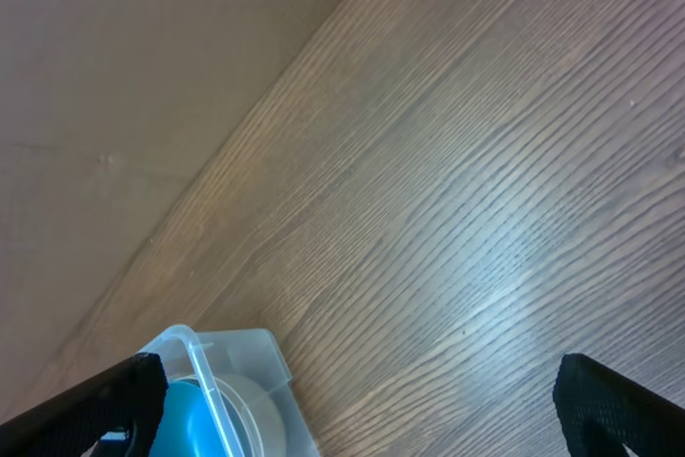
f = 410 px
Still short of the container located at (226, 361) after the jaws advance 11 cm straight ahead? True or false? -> true
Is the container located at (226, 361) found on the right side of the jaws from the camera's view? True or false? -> false
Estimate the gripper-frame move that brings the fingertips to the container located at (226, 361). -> left by 14.4 cm, then down by 25.4 cm, then forward by 28.0 cm
